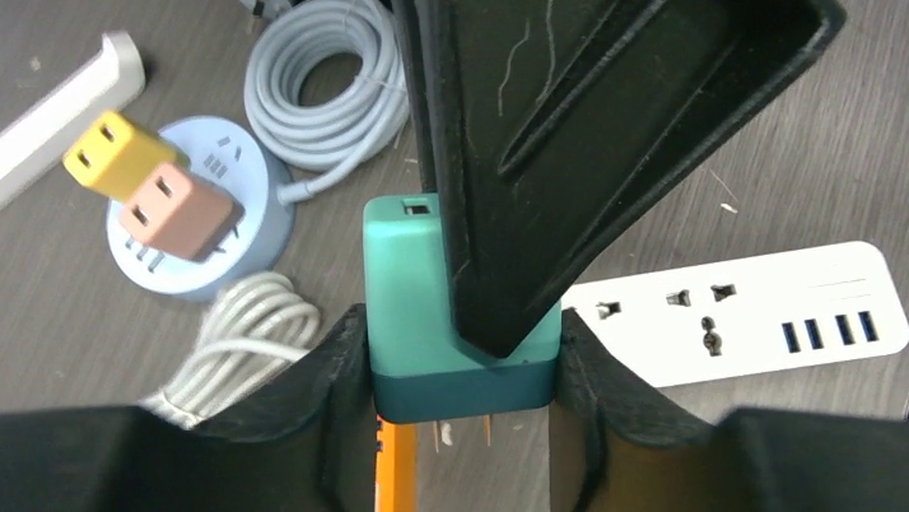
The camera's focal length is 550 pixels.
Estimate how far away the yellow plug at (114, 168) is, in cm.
28.5
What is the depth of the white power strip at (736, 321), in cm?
23.4
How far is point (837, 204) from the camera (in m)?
0.267
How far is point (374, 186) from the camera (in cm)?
32.5
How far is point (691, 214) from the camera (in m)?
0.282
